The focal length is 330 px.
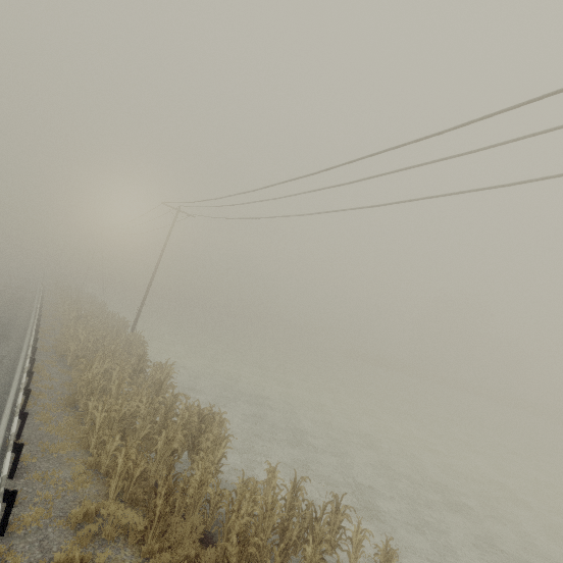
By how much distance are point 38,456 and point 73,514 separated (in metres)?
3.30

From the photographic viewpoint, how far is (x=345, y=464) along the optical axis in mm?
16295

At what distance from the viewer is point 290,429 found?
61.5 ft

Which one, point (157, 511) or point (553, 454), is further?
point (553, 454)

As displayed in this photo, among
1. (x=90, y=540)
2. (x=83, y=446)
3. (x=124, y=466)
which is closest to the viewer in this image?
(x=90, y=540)

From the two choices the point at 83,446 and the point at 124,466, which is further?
the point at 83,446

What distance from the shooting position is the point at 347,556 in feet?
32.8

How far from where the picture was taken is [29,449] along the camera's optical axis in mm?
10087

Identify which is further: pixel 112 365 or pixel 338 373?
pixel 338 373

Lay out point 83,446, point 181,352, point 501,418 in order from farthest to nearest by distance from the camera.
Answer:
point 501,418 → point 181,352 → point 83,446

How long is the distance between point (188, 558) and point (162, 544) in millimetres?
706

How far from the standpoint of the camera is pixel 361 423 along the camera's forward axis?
24030 millimetres

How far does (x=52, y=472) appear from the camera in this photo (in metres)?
9.30

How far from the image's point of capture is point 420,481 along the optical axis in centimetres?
1682

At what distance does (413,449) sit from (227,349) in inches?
964

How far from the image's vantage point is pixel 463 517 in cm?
1443
